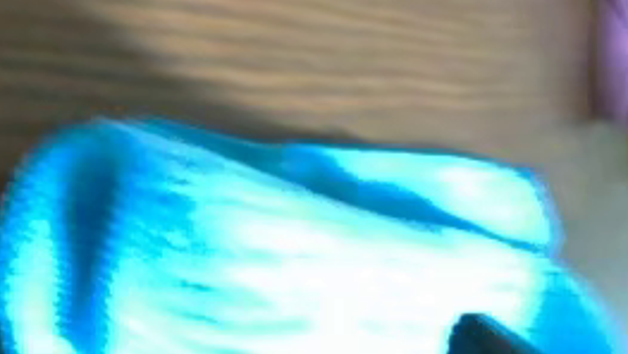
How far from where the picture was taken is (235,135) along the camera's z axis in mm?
220

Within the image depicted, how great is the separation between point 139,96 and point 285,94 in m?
0.06

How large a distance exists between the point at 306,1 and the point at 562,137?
0.683ft

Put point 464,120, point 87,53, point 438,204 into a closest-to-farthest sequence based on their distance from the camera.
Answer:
point 87,53 < point 438,204 < point 464,120

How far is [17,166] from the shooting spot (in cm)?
16.5

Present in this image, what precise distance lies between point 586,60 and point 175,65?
30.1cm

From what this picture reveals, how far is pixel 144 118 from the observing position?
194 millimetres

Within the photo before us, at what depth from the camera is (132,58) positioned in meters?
0.19

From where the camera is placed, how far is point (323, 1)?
0.25 m

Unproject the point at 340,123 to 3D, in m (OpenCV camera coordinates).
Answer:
(0.008, -0.018, 0.260)

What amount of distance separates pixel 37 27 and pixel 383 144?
0.14m

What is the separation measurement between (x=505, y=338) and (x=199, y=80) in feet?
0.45

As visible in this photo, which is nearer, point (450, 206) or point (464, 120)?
point (450, 206)

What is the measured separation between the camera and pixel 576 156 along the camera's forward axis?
0.42 meters

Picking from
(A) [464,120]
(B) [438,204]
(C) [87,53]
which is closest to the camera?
(C) [87,53]

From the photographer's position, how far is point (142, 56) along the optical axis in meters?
0.19

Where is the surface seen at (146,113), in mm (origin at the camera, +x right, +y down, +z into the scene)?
(-43, -16, 194)

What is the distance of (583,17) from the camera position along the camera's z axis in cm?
43.7

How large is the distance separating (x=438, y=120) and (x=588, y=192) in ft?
0.53

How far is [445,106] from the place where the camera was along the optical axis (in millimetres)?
316

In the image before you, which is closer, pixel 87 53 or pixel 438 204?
pixel 87 53

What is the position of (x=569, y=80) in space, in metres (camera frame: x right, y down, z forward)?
(0.131, -0.051, 0.419)
